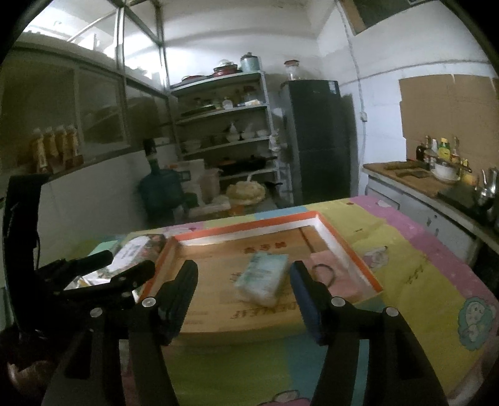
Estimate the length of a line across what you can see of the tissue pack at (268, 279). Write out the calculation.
True span ~ 5.1 cm
Edges: (244, 270), (282, 284)
Span in the image = sqrt((282 - 244)**2 + (284 - 270)**2) = 40 px
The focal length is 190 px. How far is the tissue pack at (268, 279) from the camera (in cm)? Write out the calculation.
Depth = focal length * true span / span in the image = 190 * 5.1 / 40 = 24.2 cm
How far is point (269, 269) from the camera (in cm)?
23.5
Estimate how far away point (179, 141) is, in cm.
183.4
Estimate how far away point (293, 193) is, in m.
2.162
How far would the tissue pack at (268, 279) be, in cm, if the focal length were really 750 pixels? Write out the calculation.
Depth = focal length * true span / span in the image = 750 * 5.1 / 40 = 95.6 cm
